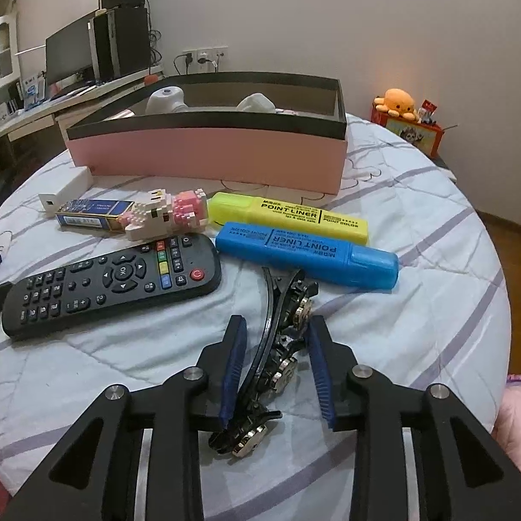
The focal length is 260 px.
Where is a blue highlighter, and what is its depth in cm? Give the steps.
Pixel: (310, 259)
Endpoints: (217, 233), (398, 276)
Size in pixels = √((398 − 217)² + (276 − 233)²) = 186 px
Actual size ≈ 10.2 cm
Distance = focal length × actual size ÷ size in pixels = 260 × 10.2 ÷ 186 = 14.3 cm
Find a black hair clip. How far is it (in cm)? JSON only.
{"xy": [280, 350], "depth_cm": 10.6}
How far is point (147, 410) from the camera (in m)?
0.06
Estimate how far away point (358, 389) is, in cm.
7.0
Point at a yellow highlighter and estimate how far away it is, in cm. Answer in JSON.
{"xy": [293, 216], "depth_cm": 15.7}
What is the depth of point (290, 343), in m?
0.11
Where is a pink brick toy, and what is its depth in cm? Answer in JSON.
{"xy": [165, 216], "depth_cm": 14.3}
